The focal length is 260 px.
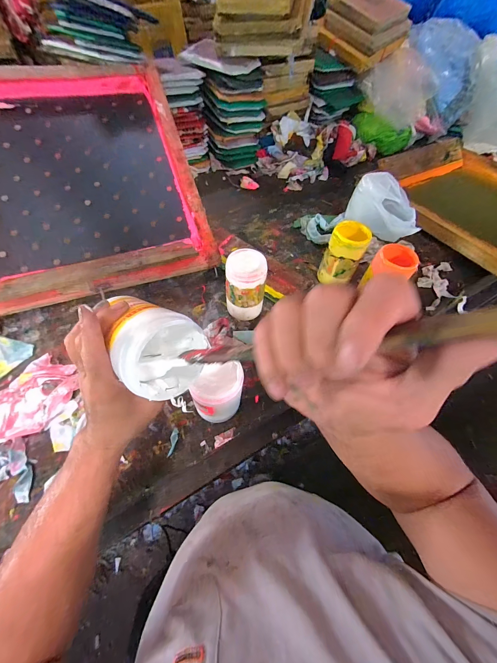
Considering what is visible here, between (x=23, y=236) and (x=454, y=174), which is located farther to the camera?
(x=454, y=174)

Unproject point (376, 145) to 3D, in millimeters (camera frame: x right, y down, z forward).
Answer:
(602, -873, 1241)

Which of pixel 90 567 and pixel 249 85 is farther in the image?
pixel 249 85

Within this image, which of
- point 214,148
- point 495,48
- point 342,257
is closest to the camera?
point 342,257

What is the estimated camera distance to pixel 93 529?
0.30 m

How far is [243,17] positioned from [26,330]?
1142 millimetres

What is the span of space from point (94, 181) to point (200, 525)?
904 millimetres

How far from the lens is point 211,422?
551mm

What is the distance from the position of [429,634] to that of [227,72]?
1.35 m

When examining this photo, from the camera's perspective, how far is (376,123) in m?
1.20

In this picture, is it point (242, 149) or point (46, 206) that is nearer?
point (46, 206)

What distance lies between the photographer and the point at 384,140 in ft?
4.00

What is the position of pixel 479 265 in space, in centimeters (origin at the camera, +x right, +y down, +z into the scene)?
(71.9, -20.5, 81.9)

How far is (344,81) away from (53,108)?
1177 mm

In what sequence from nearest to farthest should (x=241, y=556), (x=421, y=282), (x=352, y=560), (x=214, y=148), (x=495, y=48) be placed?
(x=352, y=560) < (x=241, y=556) < (x=421, y=282) < (x=214, y=148) < (x=495, y=48)

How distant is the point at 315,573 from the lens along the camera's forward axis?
269mm

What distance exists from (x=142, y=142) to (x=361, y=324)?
0.98 metres

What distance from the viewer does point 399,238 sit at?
0.86 meters

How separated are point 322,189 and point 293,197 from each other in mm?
165

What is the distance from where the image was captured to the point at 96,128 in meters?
0.80

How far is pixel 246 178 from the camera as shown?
1.06 meters

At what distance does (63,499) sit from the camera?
0.927ft

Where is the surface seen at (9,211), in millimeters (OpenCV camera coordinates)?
(-642, -322, 708)
